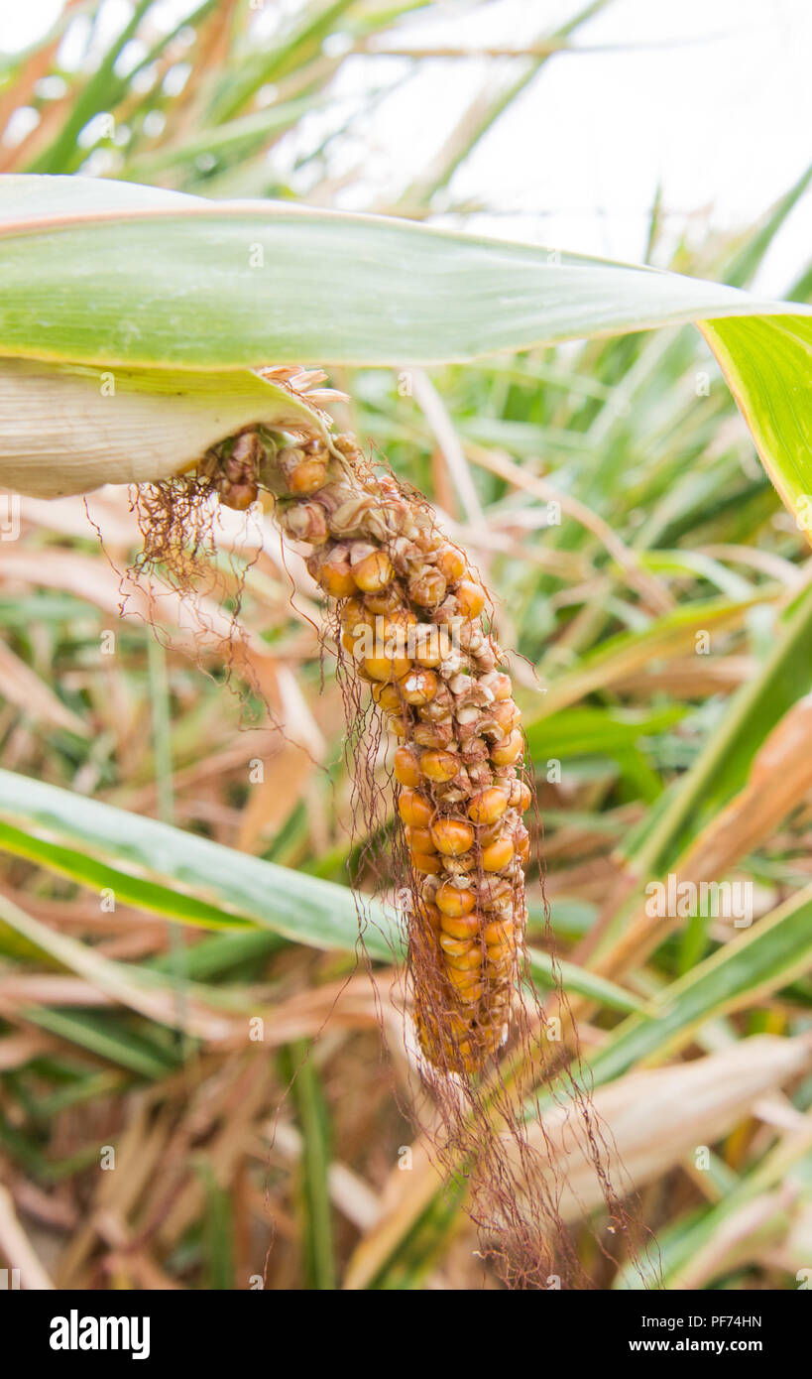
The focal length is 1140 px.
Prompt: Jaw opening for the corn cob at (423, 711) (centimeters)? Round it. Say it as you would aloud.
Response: three centimetres

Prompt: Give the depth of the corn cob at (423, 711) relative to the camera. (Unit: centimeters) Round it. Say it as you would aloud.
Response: twenty-six centimetres

